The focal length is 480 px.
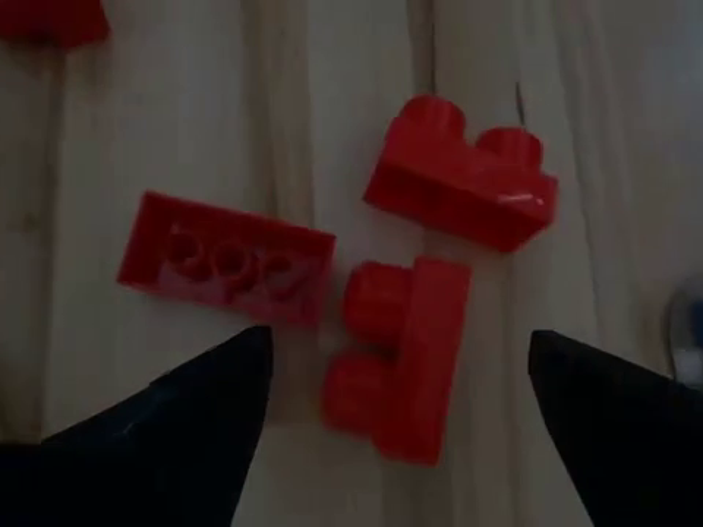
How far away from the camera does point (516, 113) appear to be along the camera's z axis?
207 mm

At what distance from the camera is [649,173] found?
20.9 cm

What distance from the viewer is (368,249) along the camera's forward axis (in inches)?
7.33

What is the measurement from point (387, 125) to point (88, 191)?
118 millimetres

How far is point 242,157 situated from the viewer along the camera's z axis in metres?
0.186

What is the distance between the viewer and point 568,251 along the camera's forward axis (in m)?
0.197

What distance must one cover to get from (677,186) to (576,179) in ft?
0.162

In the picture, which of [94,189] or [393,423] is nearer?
[393,423]

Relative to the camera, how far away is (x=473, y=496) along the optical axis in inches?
6.79

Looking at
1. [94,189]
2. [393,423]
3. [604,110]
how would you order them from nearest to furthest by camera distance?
[393,423]
[94,189]
[604,110]

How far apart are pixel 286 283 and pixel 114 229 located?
2.67 inches

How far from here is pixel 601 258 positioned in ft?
0.649

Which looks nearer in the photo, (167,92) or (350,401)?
(350,401)

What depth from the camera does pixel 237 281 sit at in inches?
6.22

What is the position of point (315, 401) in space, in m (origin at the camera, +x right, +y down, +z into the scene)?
(-0.013, 0.050, 0.172)

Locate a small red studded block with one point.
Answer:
[393,359]

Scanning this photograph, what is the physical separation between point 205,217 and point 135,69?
0.078m

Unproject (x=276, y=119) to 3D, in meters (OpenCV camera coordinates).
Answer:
(-0.030, -0.058, 0.191)
